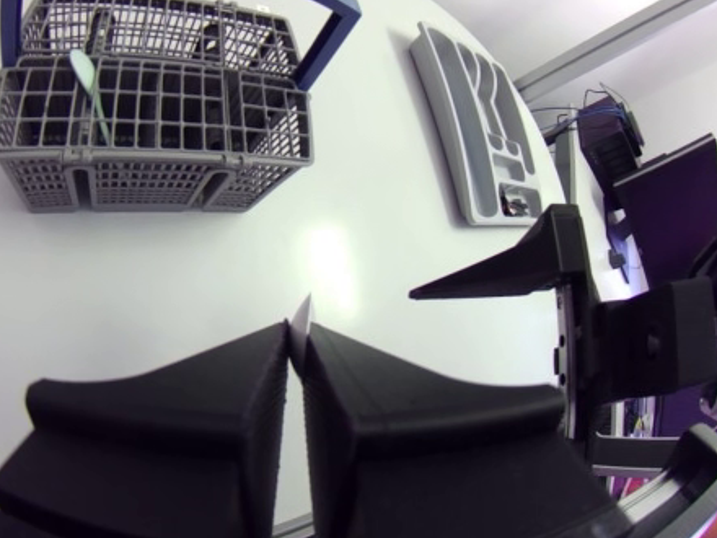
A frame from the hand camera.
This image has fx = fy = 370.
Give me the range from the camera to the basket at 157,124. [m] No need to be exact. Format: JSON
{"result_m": 0.18}
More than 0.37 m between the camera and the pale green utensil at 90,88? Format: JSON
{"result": false}
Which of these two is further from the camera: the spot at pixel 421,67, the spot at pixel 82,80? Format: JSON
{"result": "spot at pixel 421,67"}
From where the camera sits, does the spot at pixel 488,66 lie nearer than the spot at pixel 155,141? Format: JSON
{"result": false}
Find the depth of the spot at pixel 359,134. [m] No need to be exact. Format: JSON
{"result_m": 0.45}
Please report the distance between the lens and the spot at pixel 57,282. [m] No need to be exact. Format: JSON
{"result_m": 0.22}
